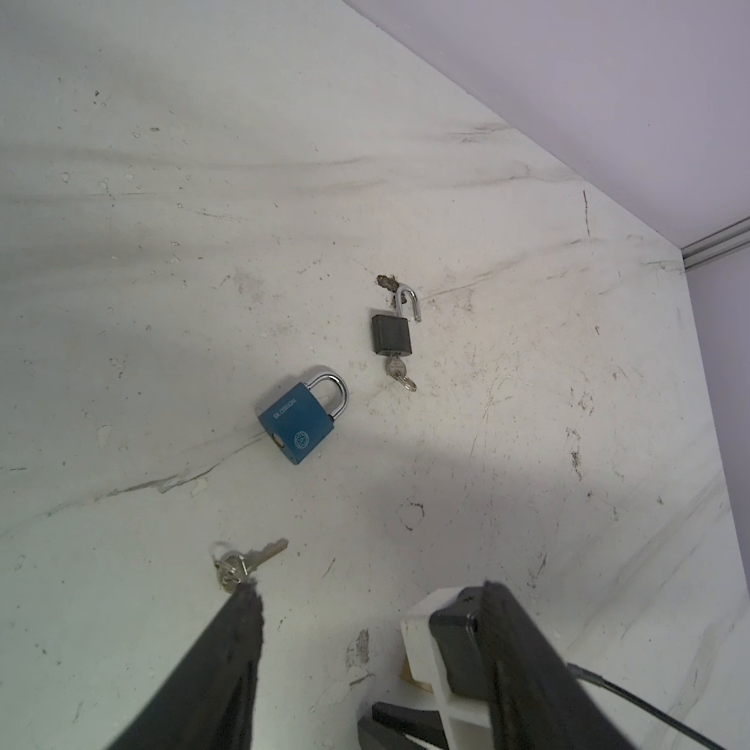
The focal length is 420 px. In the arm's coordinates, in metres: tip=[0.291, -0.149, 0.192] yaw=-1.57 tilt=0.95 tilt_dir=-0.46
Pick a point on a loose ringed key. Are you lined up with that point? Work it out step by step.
Loose ringed key: at (242, 564)
Where the gripper would land, going straight down: (203, 569)
Gap right in the image ≈ 0.020 m
Gap up in the image ≈ 0.001 m
Image right, in the arm's axes = (cos(yaw), sin(yaw)) = (cos(-1.57), sin(-1.57)) = (0.001, -1.000)
Image up, in the arm's axes = (-sin(yaw), cos(yaw)) = (1.000, 0.001)
Move = gap right × image right + gap up × image up = 0.020 × (0.001, -1.000) + 0.001 × (1.000, 0.001) = (0.001, -0.020) m
New position = tip + move = (0.291, -0.149) + (0.001, -0.020) = (0.292, -0.169) m
Length of the move = √(0.001² + (-0.020)²) = 0.02002 m
Lined up (within 0.02 m)? 0.02002 ≥ 0.02, so no
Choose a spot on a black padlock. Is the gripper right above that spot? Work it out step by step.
Black padlock: at (390, 332)
Where the gripper would land, going straight down: (203, 569)
Gap right in the image ≈ 0.116 m
Gap up in the image ≈ 0.155 m
Image right, in the arm's axes = (cos(yaw), sin(yaw)) = (cos(-1.57), sin(-1.57)) = (0.001, -1.000)
Image up, in the arm's axes = (-sin(yaw), cos(yaw)) = (1.000, 0.001)
Move = gap right × image right + gap up × image up = 0.116 × (0.001, -1.000) + 0.155 × (1.000, 0.001) = (0.155, -0.116) m
New position = tip + move = (0.291, -0.149) + (0.155, -0.116) = (0.446, -0.265) m
Length of the move = √(0.155² + (-0.116)²) = 0.194 m
Lined up (within 0.02 m)? 0.194 ≥ 0.02, so no
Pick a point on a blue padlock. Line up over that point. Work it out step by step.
Blue padlock: at (300, 422)
Where the gripper would land, going straight down: (203, 569)
Gap right in the image ≈ 0.045 m
Gap up in the image ≈ 0.079 m
Image right, in the arm's axes = (cos(yaw), sin(yaw)) = (cos(-1.57), sin(-1.57)) = (0.001, -1.000)
Image up, in the arm's axes = (-sin(yaw), cos(yaw)) = (1.000, 0.001)
Move = gap right × image right + gap up × image up = 0.045 × (0.001, -1.000) + 0.079 × (1.000, 0.001) = (0.079, -0.045) m
New position = tip + move = (0.291, -0.149) + (0.079, -0.045) = (0.370, -0.194) m
Length of the move = √(0.079² + (-0.045)²) = 0.091 m
Already lined up (within 0.02 m)? 0.091 ≥ 0.02, so no
